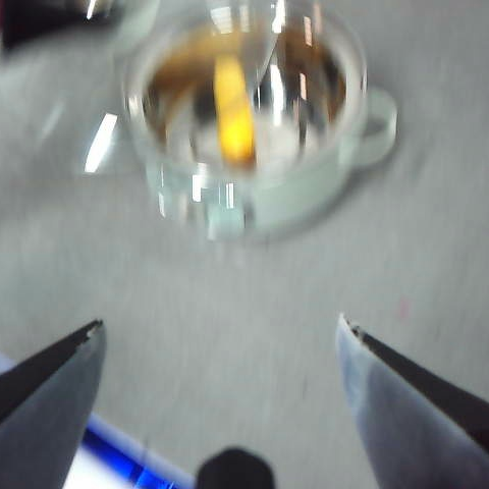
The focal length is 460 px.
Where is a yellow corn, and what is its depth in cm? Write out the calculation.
Pixel: (233, 107)
Edge pixels: (216, 113), (252, 110)
Apparent size = √((252 − 216)² + (113 − 110)²) = 36 px
Real size ≈ 3.9 cm
Depth = focal length × real size ÷ apparent size = 460 × 3.9 ÷ 36 = 49.8 cm
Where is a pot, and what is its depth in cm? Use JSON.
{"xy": [277, 187], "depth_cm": 41.7}
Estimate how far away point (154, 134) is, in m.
0.450
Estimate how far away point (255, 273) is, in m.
0.508
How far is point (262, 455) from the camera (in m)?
0.427
